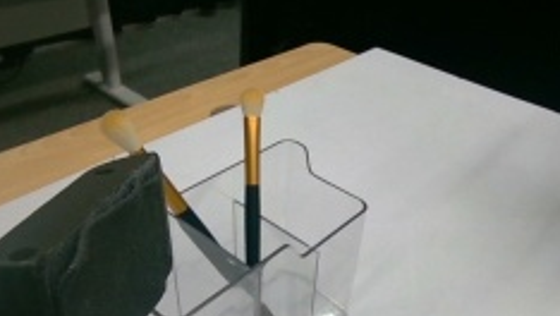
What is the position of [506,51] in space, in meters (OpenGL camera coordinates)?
(0.473, 0.223, -1.055)

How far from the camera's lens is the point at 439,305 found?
32.5cm

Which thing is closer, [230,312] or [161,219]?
[161,219]

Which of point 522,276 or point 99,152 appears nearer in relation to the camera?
point 522,276

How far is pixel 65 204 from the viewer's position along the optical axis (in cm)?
8.1

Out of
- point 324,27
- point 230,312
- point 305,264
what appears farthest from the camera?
point 324,27

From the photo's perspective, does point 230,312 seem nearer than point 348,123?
Yes

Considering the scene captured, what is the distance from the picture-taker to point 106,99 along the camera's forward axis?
1960 millimetres

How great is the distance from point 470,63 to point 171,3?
1.805m

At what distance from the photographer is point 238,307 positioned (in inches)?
8.32

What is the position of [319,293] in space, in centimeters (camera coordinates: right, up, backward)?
(2.1, -7.1, -26.8)

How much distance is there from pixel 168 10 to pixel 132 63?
1.586 ft

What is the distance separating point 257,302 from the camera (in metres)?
0.223

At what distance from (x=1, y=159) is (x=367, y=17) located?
1.066 metres

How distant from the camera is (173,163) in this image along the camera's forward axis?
0.456m

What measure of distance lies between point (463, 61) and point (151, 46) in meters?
1.603

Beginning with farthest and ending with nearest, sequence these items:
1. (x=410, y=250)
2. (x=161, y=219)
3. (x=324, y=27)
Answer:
(x=324, y=27) > (x=410, y=250) > (x=161, y=219)

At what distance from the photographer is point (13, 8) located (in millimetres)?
1675

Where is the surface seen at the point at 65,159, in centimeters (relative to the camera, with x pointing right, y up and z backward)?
(-18.7, -0.2, -48.8)

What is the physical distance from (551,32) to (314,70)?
578 millimetres

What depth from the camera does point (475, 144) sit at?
50.4 centimetres

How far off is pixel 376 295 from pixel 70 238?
0.287m

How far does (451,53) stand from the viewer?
1172mm
